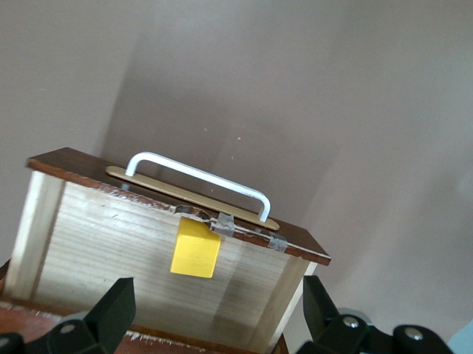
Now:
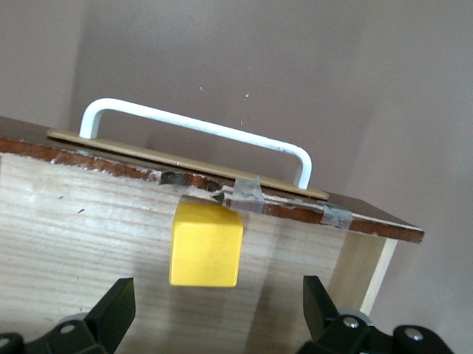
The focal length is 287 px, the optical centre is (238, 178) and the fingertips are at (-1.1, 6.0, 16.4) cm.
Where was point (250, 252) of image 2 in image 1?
[224, 256]
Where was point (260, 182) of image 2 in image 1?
[234, 216]
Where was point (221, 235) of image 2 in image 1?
[206, 245]
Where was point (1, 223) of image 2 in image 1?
[62, 217]
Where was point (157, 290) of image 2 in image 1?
[157, 274]
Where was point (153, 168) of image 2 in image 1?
[171, 203]
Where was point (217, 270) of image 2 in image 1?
[201, 266]
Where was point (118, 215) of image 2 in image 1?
[139, 221]
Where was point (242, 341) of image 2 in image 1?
[211, 315]
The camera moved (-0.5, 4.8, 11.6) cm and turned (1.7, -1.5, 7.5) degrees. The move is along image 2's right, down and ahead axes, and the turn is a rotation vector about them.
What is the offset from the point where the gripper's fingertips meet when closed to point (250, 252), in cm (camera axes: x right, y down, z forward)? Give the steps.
Match in image 1: (224, 256)
Lens distortion: small
Corrected for the turn = (224, 256) rotated by (-1.7, 1.5, -7.5) degrees = (242, 266)
Shift in y = 266 − 252 = 14 px
Pixels from centre = 266 − 178 = 88 px
Depth = (focal length × move down − pixels from centre × move ahead) / shift = (287 × 4.8 − 88 × 11.6) / 14 = (1377.6 − 1020.8) / 14 = 356.8 / 14 = 25.5 cm
Right of the camera = (x − centre x) × depth / focal length = (250 − 238) × 25.5 / 287 = 1.1 cm
Down from the camera = (y − centre y) × depth / focal length = (252 − 178) × 25.5 / 287 = 6.6 cm
From the fingertips = (right, down, depth) − fingertips = (1.1, 6.6, 25.5) − (-1.1, 6.0, 16.4) = (2.2, 0.6, 9.1) cm
Between the fingers? no
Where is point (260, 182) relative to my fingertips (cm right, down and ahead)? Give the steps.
Match in image 1: (234, 216)
Lens distortion: small
Corrected for the turn = (234, 216) rotated by (-1.7, 1.5, -7.5) degrees = (247, 224)
Shift in y = 224 − 182 = 42 px
Pixels from centre = 224 − 178 = 46 px
Depth = (focal length × move down − pixels from centre × move ahead) / shift = (287 × 4.8 − 46 × 11.6) / 42 = (1377.6 − 533.6) / 42 = 844 / 42 = 20.1 cm
Right of the camera = (x − centre x) × depth / focal length = (260 − 238) × 20.1 / 287 = 1.5 cm
Down from the camera = (y − centre y) × depth / focal length = (182 − 178) × 20.1 / 287 = 0.3 cm
From the fingertips = (right, down, depth) − fingertips = (1.5, 0.3, 20.1) − (-1.1, 6.0, 16.4) = (2.6, -5.7, 3.7) cm
Between the fingers? no
